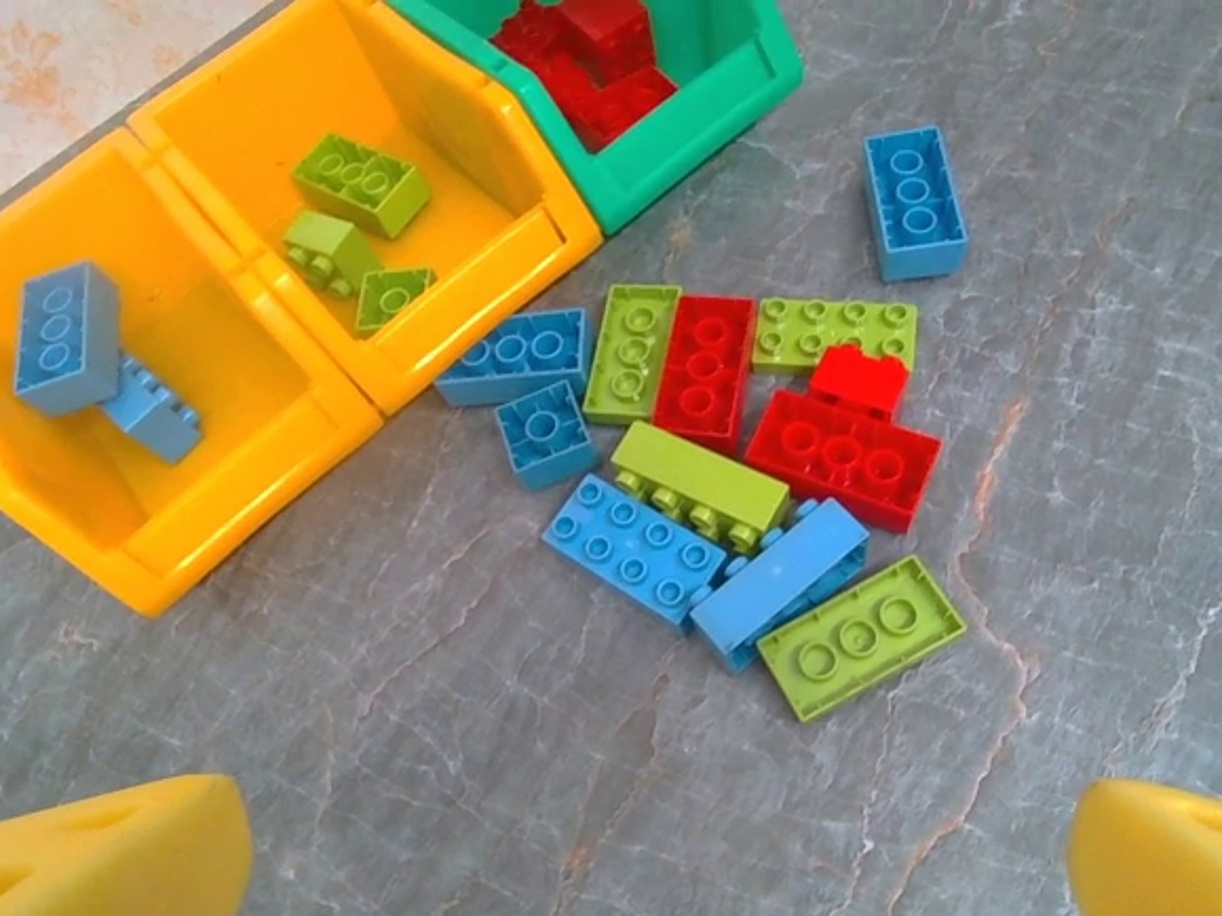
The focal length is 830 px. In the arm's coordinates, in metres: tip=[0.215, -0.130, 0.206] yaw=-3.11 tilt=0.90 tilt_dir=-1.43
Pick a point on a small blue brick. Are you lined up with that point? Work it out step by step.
Small blue brick: pixel (68, 328)
Spot straight below the gripper: (750, 867)
Gap right in the picture ≈ -0.272 m
Gap up in the picture ≈ 0.211 m
Picture right, in the arm's axes = (cos(yaw), sin(yaw)) = (cos(-3.11), sin(-3.11)) = (-1.000, -0.032)
Picture up, in the arm's axes = (-sin(yaw), cos(yaw)) = (0.032, -1.000)
Move = gap right × picture right + gap up × picture up = -0.272 × (-1.000, -0.032) + 0.211 × (0.032, -1.000) = (0.279, -0.202) m
Goal = tip + move = (0.215, -0.130) + (0.279, -0.202) = (0.494, -0.332) m
Length of the move = √(0.279² + (-0.202)²) = 0.344 m
Lined up (within 0.02 m)? 0.344 ≥ 0.02, so no
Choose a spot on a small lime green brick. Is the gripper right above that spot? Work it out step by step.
Small lime green brick: pixel (349, 180)
Spot straight below the gripper: (750, 867)
Gap right in the picture ≈ -0.178 m
Gap up in the picture ≈ 0.314 m
Picture right, in the arm's axes = (cos(yaw), sin(yaw)) = (cos(-3.11), sin(-3.11)) = (-1.000, -0.032)
Picture up, in the arm's axes = (-sin(yaw), cos(yaw)) = (0.032, -1.000)
Move = gap right × picture right + gap up × picture up = -0.178 × (-1.000, -0.032) + 0.314 × (0.032, -1.000) = (0.188, -0.308) m
Goal = tip + move = (0.215, -0.130) + (0.188, -0.308) = (0.403, -0.438) m
Length of the move = √(0.188² + (-0.308)²) = 0.361 m
Lined up (within 0.02 m)? 0.361 ≥ 0.02, so no
